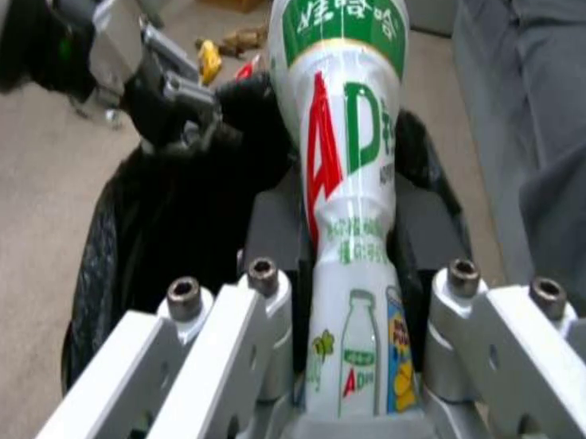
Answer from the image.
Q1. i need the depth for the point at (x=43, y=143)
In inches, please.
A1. 35.9 in

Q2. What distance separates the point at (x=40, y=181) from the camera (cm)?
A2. 81.2 cm

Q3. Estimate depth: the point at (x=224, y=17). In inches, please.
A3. 66.4 in

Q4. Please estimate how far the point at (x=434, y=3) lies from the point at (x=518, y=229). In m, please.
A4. 1.376 m

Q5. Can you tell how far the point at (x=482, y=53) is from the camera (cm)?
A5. 103.4 cm

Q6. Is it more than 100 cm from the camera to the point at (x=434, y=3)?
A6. yes

